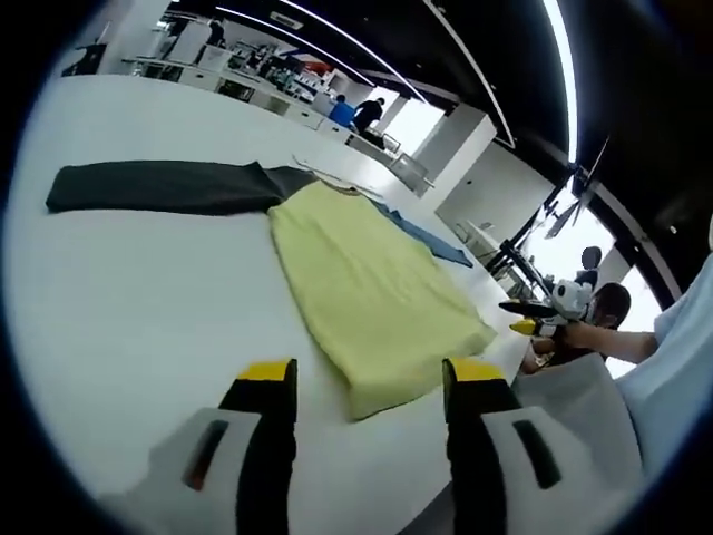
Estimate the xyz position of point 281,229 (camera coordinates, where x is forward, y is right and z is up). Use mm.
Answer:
(256, -100, 37)

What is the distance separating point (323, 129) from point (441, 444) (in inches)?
101.90

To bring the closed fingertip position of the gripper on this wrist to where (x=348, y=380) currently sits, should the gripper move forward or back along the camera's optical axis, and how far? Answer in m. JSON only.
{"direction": "forward", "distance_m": 0.043}

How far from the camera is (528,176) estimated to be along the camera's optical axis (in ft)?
13.031

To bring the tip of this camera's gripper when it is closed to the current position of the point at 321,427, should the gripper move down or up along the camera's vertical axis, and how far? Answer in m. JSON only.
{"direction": "down", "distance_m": 0.059}

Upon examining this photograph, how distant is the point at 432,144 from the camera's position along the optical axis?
4150 mm

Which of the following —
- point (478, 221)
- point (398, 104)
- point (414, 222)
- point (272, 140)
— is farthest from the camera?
point (398, 104)

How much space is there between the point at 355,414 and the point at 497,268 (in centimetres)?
119.8

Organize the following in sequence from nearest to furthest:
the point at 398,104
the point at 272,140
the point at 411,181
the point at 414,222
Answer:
the point at 272,140
the point at 414,222
the point at 411,181
the point at 398,104

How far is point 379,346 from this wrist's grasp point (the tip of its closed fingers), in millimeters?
93

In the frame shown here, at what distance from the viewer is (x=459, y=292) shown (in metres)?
0.452

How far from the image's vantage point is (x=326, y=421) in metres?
0.130

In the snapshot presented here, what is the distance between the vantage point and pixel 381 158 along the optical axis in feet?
9.690

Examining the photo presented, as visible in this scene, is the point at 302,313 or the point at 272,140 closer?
the point at 302,313

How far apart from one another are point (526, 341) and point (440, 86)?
17.461ft

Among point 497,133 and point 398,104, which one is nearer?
point 497,133

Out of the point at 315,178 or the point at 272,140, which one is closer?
the point at 315,178

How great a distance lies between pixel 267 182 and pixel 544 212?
1.114 metres

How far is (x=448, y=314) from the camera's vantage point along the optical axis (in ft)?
1.121

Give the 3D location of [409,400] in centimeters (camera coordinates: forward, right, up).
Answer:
(18.3, 3.8, -12.6)

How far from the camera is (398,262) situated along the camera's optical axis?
0.373 meters

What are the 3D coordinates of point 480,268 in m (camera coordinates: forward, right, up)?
(0.808, 0.422, -0.026)

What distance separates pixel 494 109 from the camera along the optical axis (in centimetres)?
324.0

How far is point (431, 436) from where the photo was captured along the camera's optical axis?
160 mm

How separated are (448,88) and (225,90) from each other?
14.547 feet

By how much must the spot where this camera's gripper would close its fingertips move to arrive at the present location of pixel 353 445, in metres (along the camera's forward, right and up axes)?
(0.000, -0.007, -0.076)

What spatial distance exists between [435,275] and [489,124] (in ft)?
15.694
